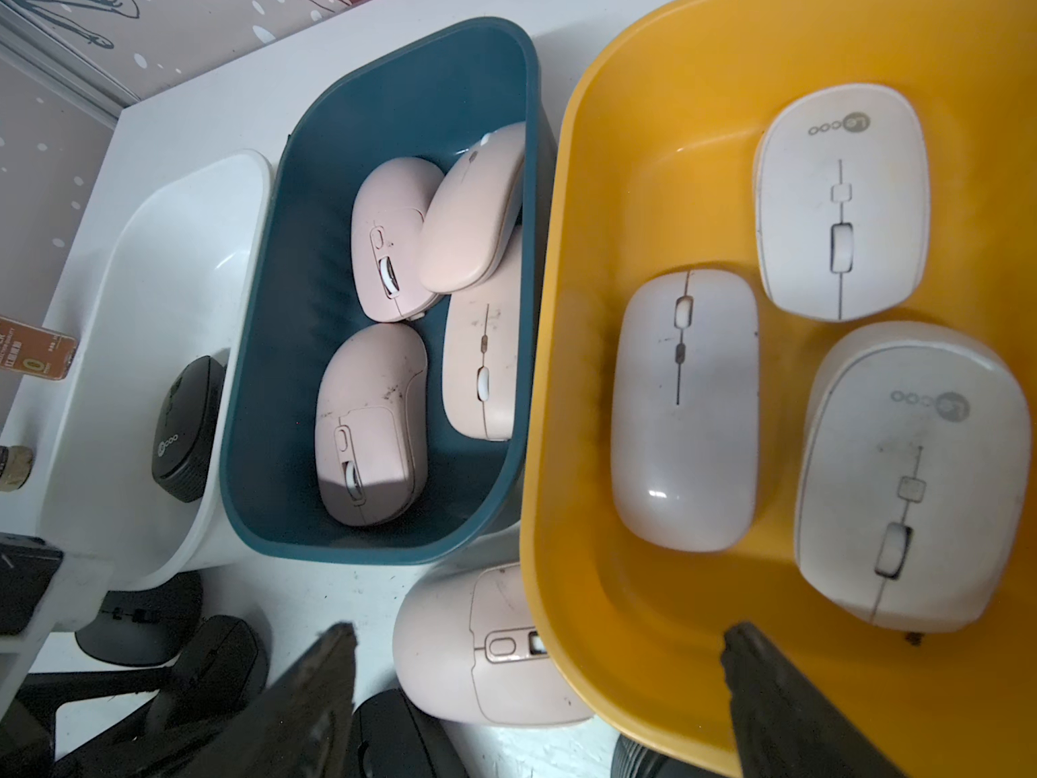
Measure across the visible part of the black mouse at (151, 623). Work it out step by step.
Real span ≈ 8.0 cm
Edge pixels: (77, 642), (200, 611)
Span in the image = √((200 - 77)² + (642 - 611)²) = 127 px
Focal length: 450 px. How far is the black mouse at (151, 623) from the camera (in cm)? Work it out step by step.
Distance from the camera = focal length × real span / span in the image = 450 × 8.0 / 127 = 28.3 cm
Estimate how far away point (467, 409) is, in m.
0.23
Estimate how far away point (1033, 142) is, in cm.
14.9
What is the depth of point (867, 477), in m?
0.15
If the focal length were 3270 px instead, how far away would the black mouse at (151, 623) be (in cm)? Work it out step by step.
Distance from the camera = focal length × real span / span in the image = 3270 × 8.0 / 127 = 206.0 cm
